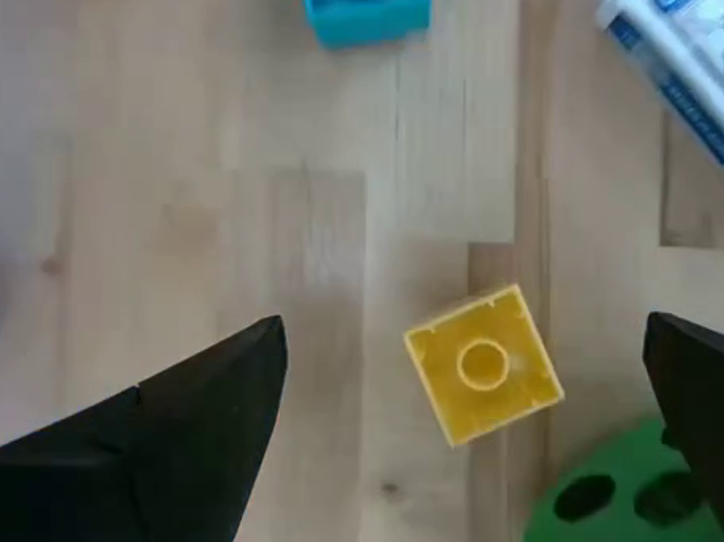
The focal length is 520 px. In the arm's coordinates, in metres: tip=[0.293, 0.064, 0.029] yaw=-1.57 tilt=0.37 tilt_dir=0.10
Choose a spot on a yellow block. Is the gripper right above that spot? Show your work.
Yellow block: at (482, 365)
Spot straight below the gripper: (471, 326)
Error right in the picture ~ 0.003 m
Error up in the picture ~ -0.011 m
Picture right, in the arm's axes = (cos(yaw), sin(yaw)) = (cos(-1.57), sin(-1.57)) = (0.001, -1.000)
Picture up, in the arm's axes = (-sin(yaw), cos(yaw)) = (1.000, 0.001)
Move = error right * picture right + error up * picture up = 0.003 * (0.001, -1.000) + (-0.011) * (1.000, 0.001) = (-0.011, -0.003) m
New position = tip + move = (0.293, 0.064) + (-0.011, -0.003) = (0.282, 0.061) m
Length of the move = sqrt((-0.011)**2 + (-0.003)**2) = 0.011 m
Lined up (within 0.02 m)? 0.011 < 0.02, so yes
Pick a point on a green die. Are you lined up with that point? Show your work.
Green die: at (622, 490)
Spot straight below the gripper: (471, 326)
Error right in the picture ~ 0.045 m
Error up in the picture ~ -0.048 m
Picture right, in the arm's axes = (cos(yaw), sin(yaw)) = (cos(-1.57), sin(-1.57)) = (0.001, -1.000)
Picture up, in the arm's axes = (-sin(yaw), cos(yaw)) = (1.000, 0.001)
Move = error right * picture right + error up * picture up = 0.045 * (0.001, -1.000) + (-0.048) * (1.000, 0.001) = (-0.048, -0.045) m
New position = tip + move = (0.293, 0.064) + (-0.048, -0.045) = (0.245, 0.019) m
Length of the move = sqrt((-0.048)**2 + (-0.045)**2) = 0.066 m
Lined up (within 0.02 m)? 0.066 >= 0.02, so no
